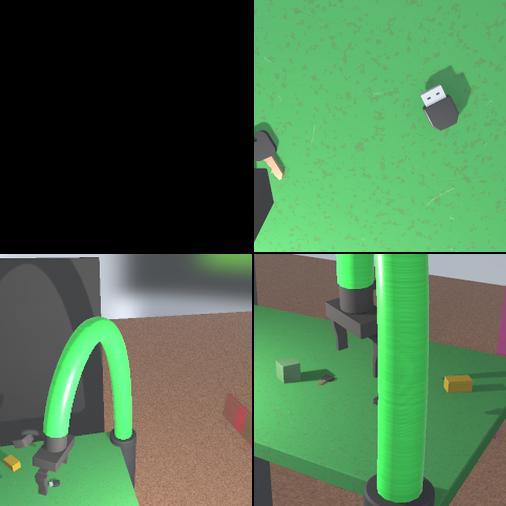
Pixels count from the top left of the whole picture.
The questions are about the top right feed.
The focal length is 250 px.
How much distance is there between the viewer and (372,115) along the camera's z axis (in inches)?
6.90

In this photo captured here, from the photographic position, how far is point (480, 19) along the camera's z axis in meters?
0.16

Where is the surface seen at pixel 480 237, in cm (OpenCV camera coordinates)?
(8.0, 8.9, 20.3)

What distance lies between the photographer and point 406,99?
171mm

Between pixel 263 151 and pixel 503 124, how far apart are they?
173mm

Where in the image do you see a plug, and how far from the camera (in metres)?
(439,108), 0.165 metres

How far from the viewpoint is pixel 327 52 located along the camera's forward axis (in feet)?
0.54

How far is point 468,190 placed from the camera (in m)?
0.19

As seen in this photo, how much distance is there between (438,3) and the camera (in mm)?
154

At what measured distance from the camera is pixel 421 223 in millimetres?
201

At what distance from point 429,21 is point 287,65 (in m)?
0.10

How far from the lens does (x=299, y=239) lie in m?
0.21

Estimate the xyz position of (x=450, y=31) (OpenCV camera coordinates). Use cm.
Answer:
(4.3, -5.9, 15.9)

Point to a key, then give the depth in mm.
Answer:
[263,151], 181 mm

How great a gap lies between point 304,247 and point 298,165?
7.9cm

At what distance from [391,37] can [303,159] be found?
10.8 centimetres
